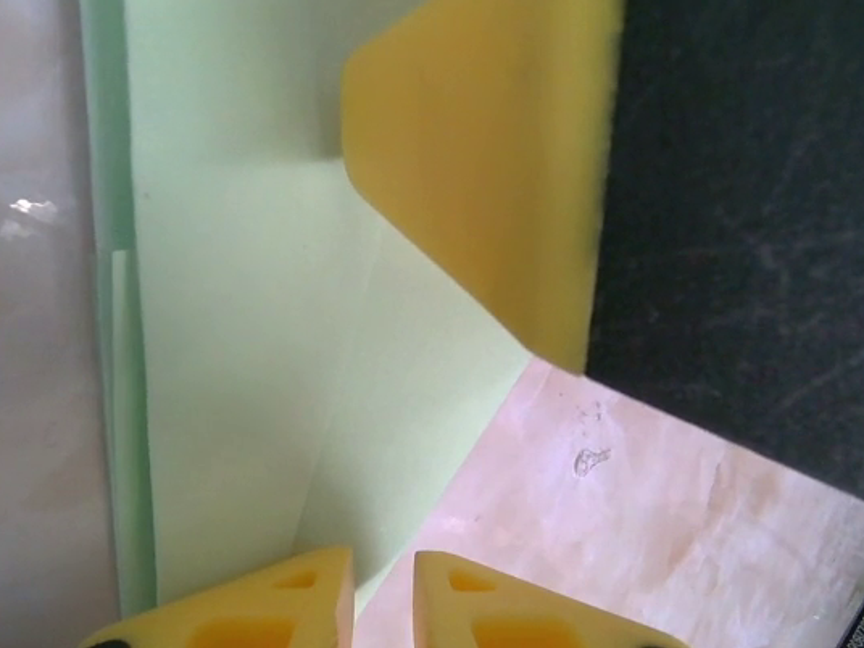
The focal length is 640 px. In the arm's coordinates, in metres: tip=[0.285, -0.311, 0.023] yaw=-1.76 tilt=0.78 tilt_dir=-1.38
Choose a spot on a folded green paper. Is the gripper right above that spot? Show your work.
Folded green paper: at (247, 326)
Going straight down, the gripper lands at: (353, 558)
Gap right in the picture ≈ -0.017 m
Gap up in the picture ≈ 0.039 m
Picture right, in the arm's axes = (cos(yaw), sin(yaw)) = (cos(-1.76), sin(-1.76)) = (-0.188, -0.982)
Picture up, in the arm's axes = (-sin(yaw), cos(yaw)) = (0.982, -0.188)
Move = gap right × picture right + gap up × picture up = -0.017 × (-0.188, -0.982) + 0.039 × (0.982, -0.188) = (0.041, 0.009) m
Goal = tip + move = (0.285, -0.311) + (0.041, 0.009) = (0.326, -0.302) m
Distance to move = √(0.041² + 0.009²) = 0.042 m
Lined up (within 0.02 m)? 0.042 ≥ 0.02, so no
